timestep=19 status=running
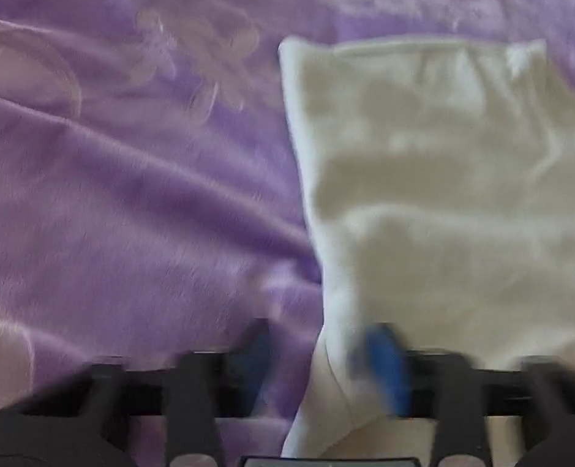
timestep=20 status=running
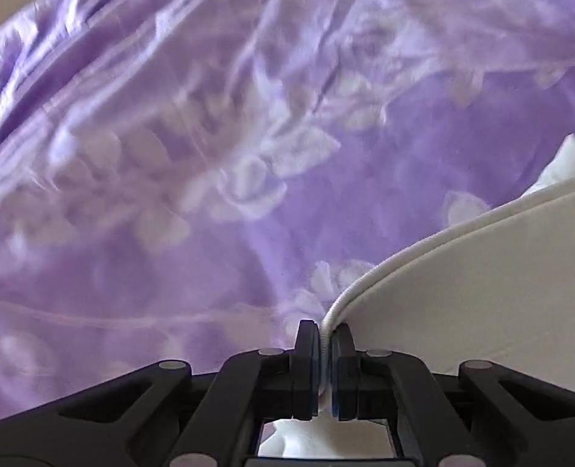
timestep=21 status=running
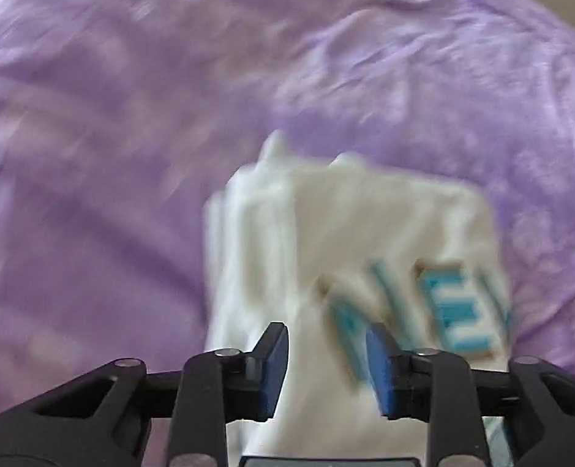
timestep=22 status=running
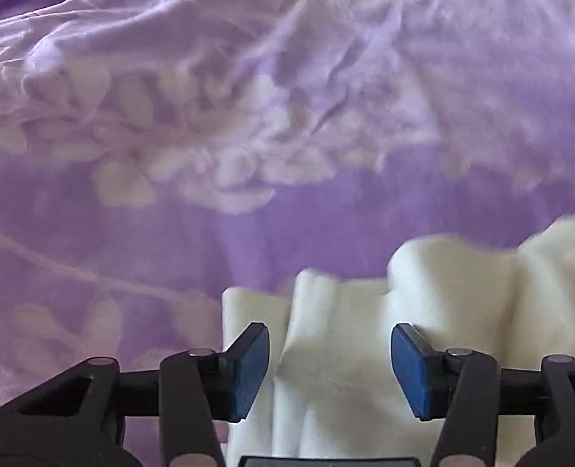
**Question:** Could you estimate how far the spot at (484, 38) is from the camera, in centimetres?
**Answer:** 41.9 cm

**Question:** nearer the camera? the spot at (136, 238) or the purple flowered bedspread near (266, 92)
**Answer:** the spot at (136, 238)

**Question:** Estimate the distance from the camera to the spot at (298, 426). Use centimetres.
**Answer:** 13.3 cm

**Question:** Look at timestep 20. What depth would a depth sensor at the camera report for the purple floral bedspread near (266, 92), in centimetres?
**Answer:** 28.8 cm

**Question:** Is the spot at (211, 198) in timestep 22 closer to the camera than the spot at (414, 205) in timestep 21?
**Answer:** yes

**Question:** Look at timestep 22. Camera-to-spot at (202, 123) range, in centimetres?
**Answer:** 26.4 cm

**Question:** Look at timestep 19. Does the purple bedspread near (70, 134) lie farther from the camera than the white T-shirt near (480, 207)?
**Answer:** no

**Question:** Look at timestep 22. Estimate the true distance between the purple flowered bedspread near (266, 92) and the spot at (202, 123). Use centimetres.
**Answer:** 5.0 cm

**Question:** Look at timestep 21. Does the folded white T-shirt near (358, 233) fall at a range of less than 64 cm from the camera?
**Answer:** yes

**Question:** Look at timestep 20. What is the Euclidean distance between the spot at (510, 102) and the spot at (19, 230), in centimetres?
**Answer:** 31.0 cm

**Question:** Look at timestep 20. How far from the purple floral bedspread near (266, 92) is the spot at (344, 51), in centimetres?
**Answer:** 5.9 cm

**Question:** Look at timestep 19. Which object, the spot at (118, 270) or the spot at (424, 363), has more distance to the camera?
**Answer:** the spot at (118, 270)

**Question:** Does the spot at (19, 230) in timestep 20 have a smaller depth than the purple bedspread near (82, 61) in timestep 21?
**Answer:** yes

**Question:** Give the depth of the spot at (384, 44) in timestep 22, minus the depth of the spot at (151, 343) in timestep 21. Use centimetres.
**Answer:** 11.9 cm

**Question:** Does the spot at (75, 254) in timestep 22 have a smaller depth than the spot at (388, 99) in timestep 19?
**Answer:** yes

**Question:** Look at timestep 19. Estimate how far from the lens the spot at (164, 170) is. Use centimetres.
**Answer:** 18.3 cm

